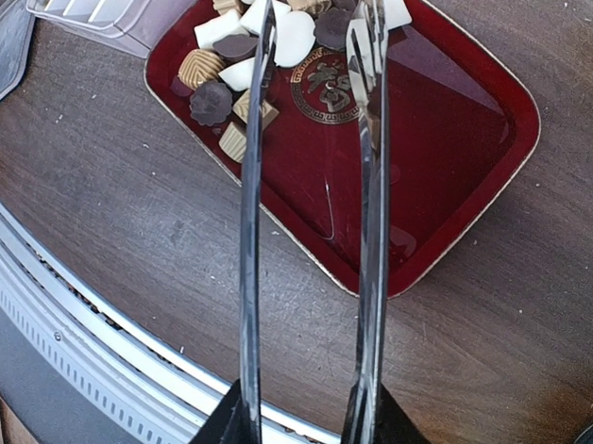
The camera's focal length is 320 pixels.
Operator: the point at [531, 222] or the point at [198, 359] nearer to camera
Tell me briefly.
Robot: That would be the point at [531, 222].
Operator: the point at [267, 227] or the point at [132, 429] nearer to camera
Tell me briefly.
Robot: That would be the point at [267, 227].
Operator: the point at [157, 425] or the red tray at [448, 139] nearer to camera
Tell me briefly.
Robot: That would be the red tray at [448, 139].
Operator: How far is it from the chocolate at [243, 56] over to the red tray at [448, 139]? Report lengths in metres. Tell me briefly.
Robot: approx 0.141 metres
